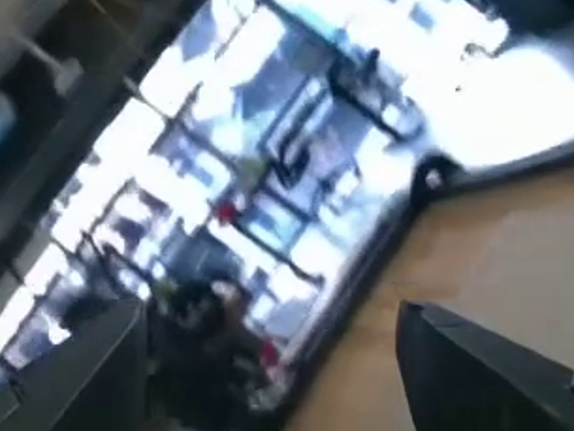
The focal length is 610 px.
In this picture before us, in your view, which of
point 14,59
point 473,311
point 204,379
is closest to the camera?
point 473,311

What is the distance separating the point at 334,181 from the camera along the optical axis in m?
3.56

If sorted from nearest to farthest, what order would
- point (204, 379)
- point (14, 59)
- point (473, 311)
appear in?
1. point (473, 311)
2. point (204, 379)
3. point (14, 59)

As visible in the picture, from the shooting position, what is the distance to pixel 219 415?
75.0cm

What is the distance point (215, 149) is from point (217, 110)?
8.97 inches

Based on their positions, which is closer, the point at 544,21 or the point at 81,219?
the point at 81,219

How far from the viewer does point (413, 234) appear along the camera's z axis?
79.9cm

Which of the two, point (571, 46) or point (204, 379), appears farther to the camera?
point (571, 46)

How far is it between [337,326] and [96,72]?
292.3cm

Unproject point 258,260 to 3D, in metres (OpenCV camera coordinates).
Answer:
(-0.165, 0.252, 3.421)

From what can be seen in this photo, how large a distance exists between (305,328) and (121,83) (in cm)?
281.9

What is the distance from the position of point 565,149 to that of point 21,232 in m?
3.07

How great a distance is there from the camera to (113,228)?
3.24 metres

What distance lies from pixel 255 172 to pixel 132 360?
3.40 m

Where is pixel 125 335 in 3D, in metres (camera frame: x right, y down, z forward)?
(-0.024, 0.018, 0.087)

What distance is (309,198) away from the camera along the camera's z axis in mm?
3498

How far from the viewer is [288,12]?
11.786ft

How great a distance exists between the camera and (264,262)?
3.43m

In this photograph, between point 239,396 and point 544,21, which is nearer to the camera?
point 239,396

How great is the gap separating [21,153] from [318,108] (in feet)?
5.50

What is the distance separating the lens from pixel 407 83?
3720mm

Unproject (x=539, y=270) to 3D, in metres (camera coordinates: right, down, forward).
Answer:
(0.195, 0.043, 0.497)

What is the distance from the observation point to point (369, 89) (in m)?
3.66
